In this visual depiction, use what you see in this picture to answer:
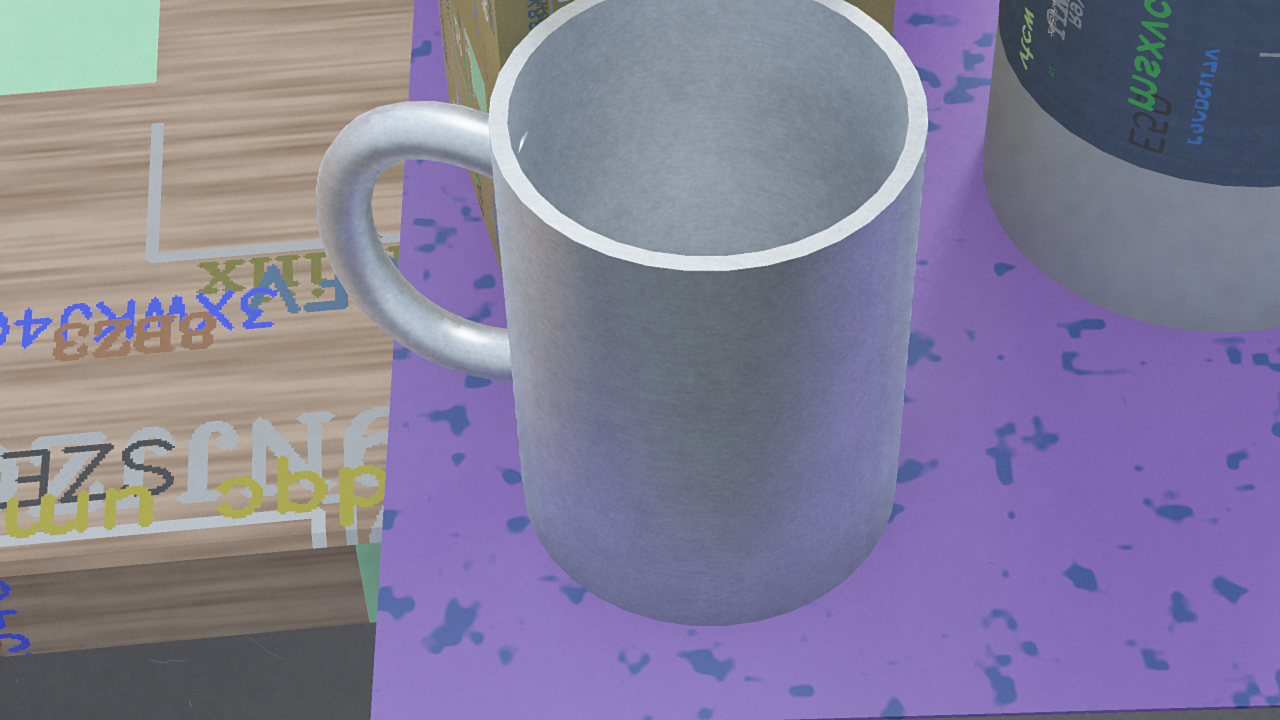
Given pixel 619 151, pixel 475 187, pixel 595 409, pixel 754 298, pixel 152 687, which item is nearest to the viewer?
pixel 754 298

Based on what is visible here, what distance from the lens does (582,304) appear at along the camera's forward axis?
0.39m

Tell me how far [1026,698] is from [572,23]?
0.459 ft

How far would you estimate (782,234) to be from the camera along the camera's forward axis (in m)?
0.46

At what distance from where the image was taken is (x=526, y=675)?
1.424ft

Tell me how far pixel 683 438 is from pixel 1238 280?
13.2 centimetres

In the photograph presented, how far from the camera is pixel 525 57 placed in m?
0.40

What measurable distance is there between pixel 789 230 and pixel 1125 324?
0.08 metres

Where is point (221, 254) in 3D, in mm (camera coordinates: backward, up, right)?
(-504, 22, -85)

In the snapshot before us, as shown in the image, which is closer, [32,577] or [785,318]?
[785,318]

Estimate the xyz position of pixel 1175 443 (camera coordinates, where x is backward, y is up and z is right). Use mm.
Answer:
(-465, -16, 101)

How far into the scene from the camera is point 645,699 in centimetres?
43.0

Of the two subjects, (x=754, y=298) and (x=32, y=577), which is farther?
(x=32, y=577)

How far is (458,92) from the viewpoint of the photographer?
50.1 centimetres

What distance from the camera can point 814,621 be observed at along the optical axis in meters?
0.44

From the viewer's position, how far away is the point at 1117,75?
0.45 m

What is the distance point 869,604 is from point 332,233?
11.6cm
